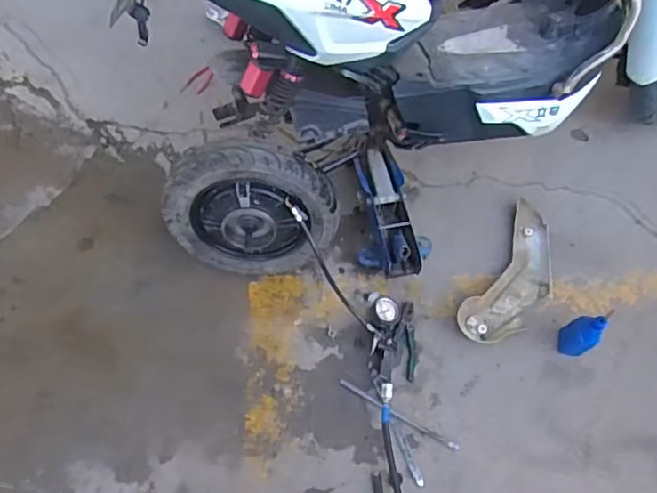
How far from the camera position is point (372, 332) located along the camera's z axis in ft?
4.59

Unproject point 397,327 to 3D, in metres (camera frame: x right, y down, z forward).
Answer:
(0.166, 0.193, 1.423)

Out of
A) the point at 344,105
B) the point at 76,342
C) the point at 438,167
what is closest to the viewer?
the point at 344,105

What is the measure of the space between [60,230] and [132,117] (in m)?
0.38

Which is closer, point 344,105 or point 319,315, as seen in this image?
point 344,105

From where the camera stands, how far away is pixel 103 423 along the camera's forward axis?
136.3cm

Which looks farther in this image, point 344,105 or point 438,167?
point 438,167

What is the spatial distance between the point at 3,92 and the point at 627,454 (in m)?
1.86

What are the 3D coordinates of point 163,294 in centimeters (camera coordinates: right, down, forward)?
(-40.9, 11.8, 146.1)

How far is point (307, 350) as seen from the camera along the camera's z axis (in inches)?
55.81

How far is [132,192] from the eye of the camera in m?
1.57

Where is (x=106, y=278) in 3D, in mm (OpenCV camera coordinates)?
(-560, 82, 1487)

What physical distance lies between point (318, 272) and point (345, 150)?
0.30m

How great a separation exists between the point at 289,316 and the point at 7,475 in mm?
722

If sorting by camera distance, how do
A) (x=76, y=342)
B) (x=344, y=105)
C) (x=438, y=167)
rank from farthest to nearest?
(x=438, y=167) > (x=76, y=342) > (x=344, y=105)

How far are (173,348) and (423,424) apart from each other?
61.7 centimetres

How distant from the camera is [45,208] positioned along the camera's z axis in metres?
1.55

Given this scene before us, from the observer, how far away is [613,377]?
4.566 feet

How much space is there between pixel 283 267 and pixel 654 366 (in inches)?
35.50

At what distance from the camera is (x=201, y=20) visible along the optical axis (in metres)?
1.74

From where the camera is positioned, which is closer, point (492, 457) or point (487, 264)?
point (492, 457)

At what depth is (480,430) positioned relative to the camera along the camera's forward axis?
1.36 meters

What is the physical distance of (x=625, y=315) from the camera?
4.707ft
